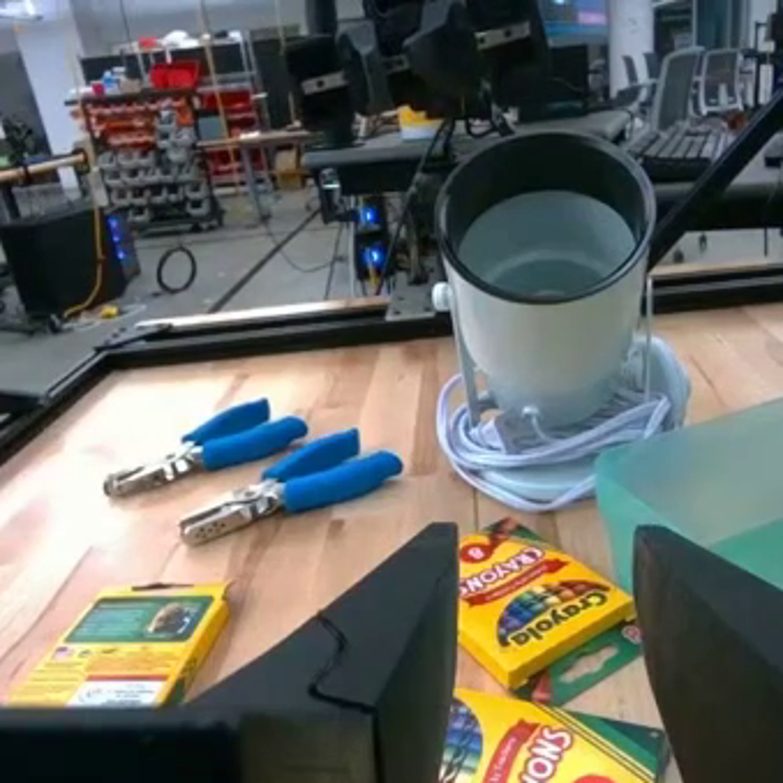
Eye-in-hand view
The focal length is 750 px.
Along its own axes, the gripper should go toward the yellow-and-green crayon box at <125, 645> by 6.7 inches left and 6.1 inches down.
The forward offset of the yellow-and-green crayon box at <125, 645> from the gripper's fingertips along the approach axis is 7.3 inches.
